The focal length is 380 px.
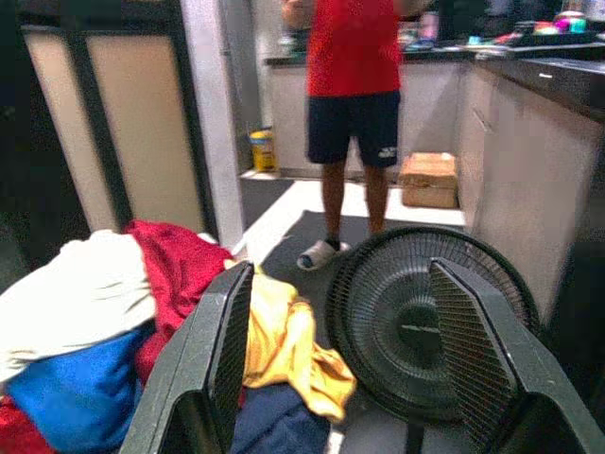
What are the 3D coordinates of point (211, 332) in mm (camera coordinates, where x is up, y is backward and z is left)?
(-22, -79, 19)

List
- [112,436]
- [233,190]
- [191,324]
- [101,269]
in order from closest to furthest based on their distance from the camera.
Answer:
[191,324], [112,436], [101,269], [233,190]

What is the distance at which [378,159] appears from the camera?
54.84 inches

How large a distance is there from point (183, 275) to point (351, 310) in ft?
1.045

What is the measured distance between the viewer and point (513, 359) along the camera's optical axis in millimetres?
71

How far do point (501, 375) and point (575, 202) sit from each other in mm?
680

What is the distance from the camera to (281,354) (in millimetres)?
429

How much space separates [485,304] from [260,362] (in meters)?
0.371

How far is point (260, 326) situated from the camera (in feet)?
1.420

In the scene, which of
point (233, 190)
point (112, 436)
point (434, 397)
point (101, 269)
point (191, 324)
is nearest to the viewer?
point (191, 324)

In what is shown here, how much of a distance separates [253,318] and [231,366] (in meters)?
0.367

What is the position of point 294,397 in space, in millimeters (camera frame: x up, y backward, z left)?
(-188, -412, 9)

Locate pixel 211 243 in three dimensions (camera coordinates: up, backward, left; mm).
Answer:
(-28, -543, 129)

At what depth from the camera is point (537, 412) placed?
0.219ft

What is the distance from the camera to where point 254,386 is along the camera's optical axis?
41.1 cm

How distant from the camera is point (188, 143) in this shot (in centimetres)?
126.2

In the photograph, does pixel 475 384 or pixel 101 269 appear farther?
pixel 101 269

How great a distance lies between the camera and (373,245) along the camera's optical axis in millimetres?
633

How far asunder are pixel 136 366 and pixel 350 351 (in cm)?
37.2

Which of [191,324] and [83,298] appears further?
[83,298]

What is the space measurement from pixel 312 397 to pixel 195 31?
1175mm

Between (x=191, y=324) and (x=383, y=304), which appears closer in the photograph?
(x=191, y=324)

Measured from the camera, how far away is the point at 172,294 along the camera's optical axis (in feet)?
1.363
